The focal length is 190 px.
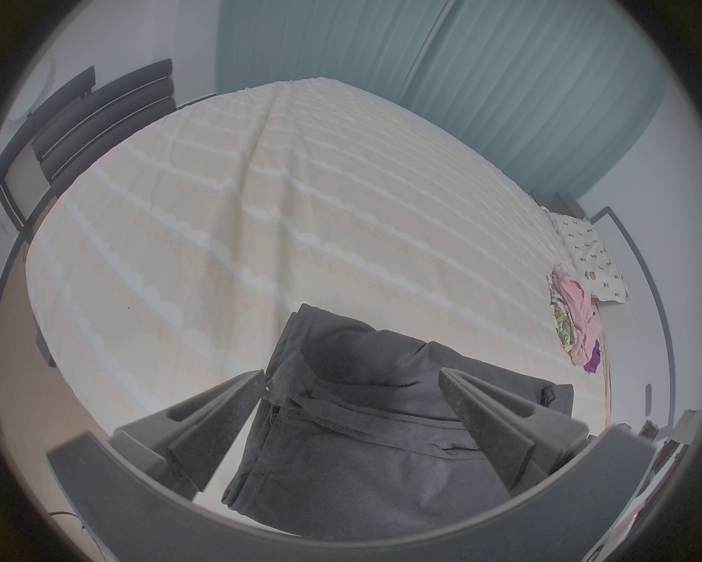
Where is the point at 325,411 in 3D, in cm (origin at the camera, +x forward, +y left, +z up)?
(13.1, 2.0, -10.2)

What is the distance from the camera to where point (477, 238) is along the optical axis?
0.335 m

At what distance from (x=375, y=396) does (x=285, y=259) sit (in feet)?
0.514

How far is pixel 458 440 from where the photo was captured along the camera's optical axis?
0.491 feet

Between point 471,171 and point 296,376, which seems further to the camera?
point 471,171

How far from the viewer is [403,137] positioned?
1.584ft

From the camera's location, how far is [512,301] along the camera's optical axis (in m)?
0.288

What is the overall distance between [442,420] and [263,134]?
20.42 inches

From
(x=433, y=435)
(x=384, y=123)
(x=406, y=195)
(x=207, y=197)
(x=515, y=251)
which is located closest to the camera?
(x=433, y=435)

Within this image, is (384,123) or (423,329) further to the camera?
(384,123)

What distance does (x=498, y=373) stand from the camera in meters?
0.202

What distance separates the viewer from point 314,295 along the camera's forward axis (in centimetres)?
18.3

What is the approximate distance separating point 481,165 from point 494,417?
1027 millimetres

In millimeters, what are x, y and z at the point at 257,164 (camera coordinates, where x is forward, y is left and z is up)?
(245, 141, 179)

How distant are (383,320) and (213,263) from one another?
17.2 centimetres

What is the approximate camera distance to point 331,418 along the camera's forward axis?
130 millimetres

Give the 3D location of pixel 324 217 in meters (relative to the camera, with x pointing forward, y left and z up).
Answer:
(0.232, 0.033, 0.080)

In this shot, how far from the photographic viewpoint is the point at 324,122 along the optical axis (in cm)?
38.3

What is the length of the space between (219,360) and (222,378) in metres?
0.015

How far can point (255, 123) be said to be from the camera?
30.1cm

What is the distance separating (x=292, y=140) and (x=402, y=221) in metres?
0.255

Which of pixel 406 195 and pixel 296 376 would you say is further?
pixel 406 195

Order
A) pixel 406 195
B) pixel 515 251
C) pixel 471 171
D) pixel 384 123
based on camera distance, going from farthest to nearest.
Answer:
pixel 471 171
pixel 384 123
pixel 515 251
pixel 406 195
